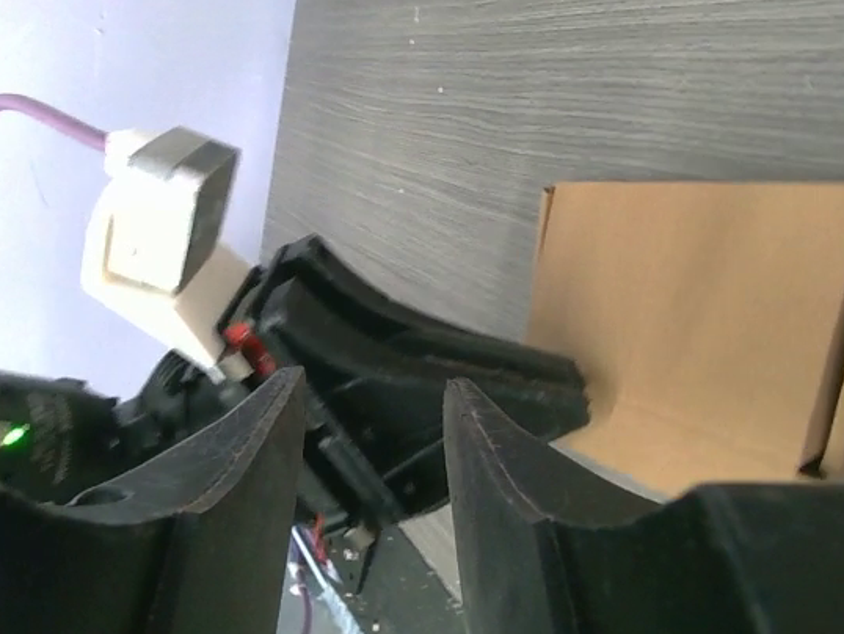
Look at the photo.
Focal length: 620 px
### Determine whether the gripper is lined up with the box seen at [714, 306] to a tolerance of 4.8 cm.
no

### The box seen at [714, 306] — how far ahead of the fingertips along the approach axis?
Estimated 0.048 m.

